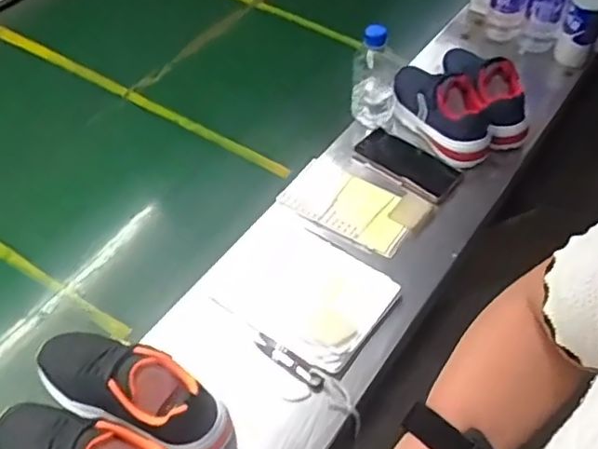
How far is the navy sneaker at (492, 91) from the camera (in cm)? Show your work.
Edge pixels: (453, 48), (516, 148)
True span parallel to the image plane ≈ 19.7 cm
Apparent span = √((516 − 453)² + (148 − 48)²) = 118 px
Focal length ≈ 620 px
Depth = focal length × true span ÷ apparent span = 620 × 19.7 ÷ 118 = 103.5 cm
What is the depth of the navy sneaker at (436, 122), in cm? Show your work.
Edge pixels: (399, 70), (488, 152)
True span parallel to the image plane ≈ 19.4 cm
Apparent span = √((488 − 399)² + (152 − 70)²) = 121 px
Depth = focal length × true span ÷ apparent span = 620 × 19.4 ÷ 121 = 99.4 cm
